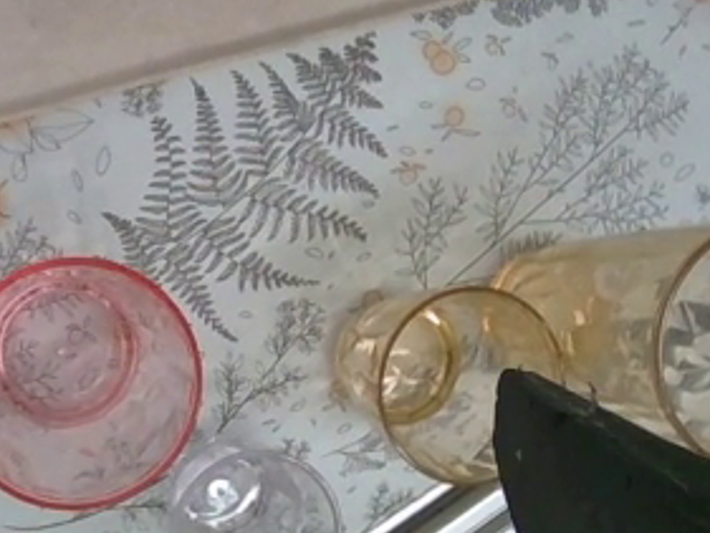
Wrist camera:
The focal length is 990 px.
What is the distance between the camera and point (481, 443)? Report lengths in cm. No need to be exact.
46 cm
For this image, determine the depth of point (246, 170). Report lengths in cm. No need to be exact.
42 cm
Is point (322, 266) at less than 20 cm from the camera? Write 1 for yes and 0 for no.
0
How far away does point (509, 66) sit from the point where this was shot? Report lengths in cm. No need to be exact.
46 cm
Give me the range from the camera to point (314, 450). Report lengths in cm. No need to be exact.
44 cm
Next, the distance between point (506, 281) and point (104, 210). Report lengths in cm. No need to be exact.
18 cm
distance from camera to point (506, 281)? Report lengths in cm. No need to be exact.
45 cm
